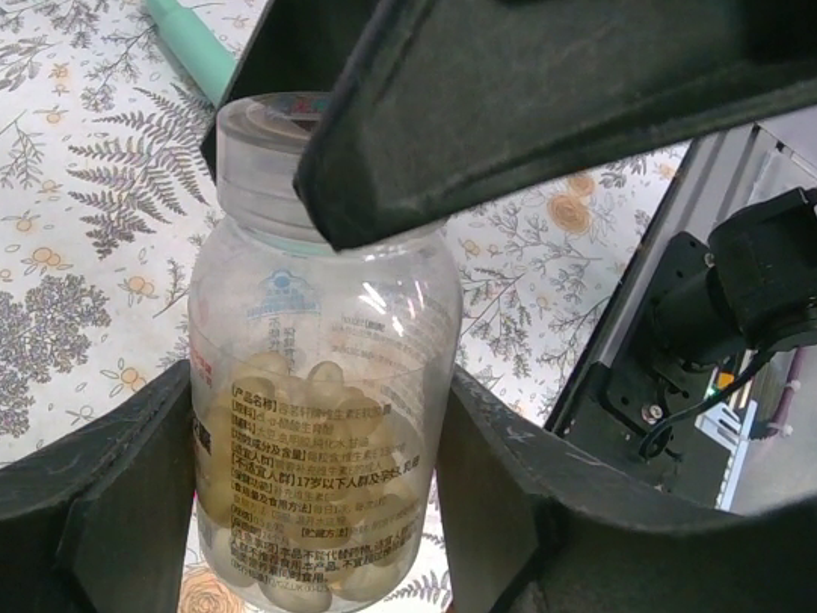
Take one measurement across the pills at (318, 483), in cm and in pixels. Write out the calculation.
Actual size ≈ 4.2 cm
Edge pixels: (197, 483), (422, 483)
Apparent size = 422 - 197 = 225 px
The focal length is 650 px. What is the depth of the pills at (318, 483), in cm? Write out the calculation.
Depth = focal length × actual size / apparent size = 650 × 4.2 / 225 = 12.1 cm
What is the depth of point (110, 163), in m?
0.446
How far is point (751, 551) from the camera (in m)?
0.042
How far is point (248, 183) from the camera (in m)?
0.094
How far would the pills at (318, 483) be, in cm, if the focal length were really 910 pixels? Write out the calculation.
Depth = focal length × actual size / apparent size = 910 × 4.2 / 225 = 17.0 cm
